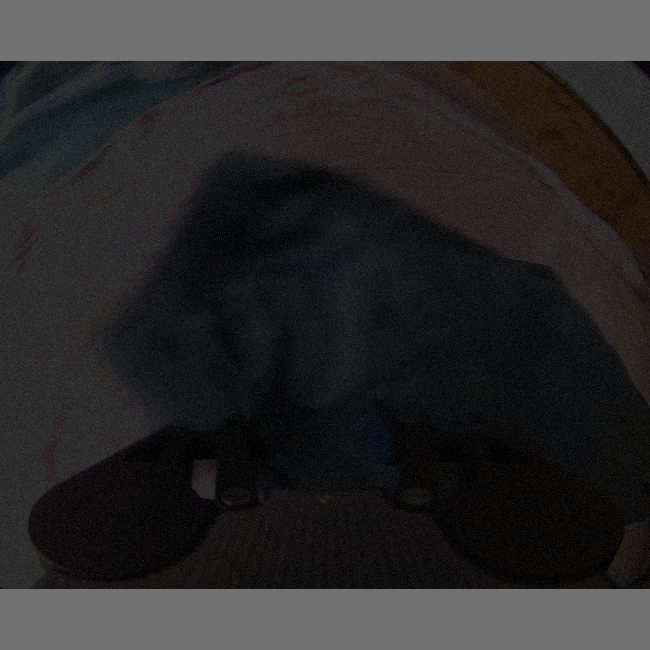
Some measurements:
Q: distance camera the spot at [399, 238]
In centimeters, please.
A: 20.7 cm from the camera.
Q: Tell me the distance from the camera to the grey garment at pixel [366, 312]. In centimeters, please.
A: The depth is 19.1 cm.
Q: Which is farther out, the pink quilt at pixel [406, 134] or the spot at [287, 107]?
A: Probably the pink quilt at pixel [406, 134].
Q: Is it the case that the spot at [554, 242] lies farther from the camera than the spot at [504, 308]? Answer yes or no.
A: Yes
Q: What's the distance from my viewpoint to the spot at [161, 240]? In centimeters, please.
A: Its depth is about 18.0 cm.
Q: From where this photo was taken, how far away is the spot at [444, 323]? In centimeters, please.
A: It's 20.5 cm away.
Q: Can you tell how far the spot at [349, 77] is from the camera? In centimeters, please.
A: Roughly 37.6 cm.
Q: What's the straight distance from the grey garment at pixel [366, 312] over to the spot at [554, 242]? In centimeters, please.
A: Around 42.3 cm, point to point.
